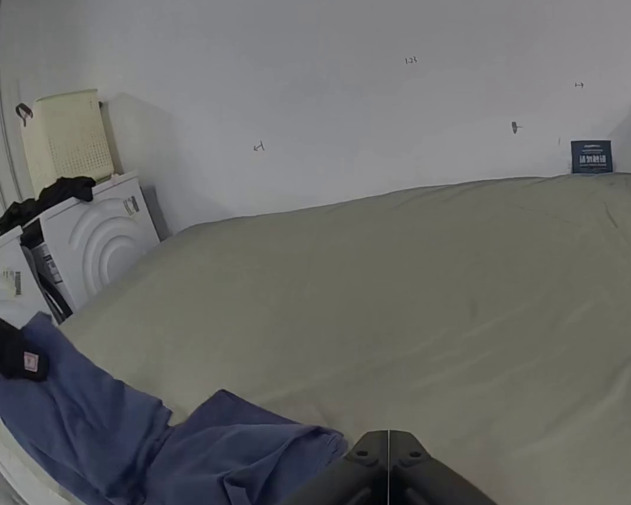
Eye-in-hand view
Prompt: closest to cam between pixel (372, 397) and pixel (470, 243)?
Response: pixel (372, 397)

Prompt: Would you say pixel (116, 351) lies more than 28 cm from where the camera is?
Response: yes

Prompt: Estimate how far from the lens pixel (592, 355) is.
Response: approx. 26.5 cm

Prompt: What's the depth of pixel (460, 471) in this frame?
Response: approx. 21.7 cm

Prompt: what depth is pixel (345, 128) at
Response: approx. 120.7 cm

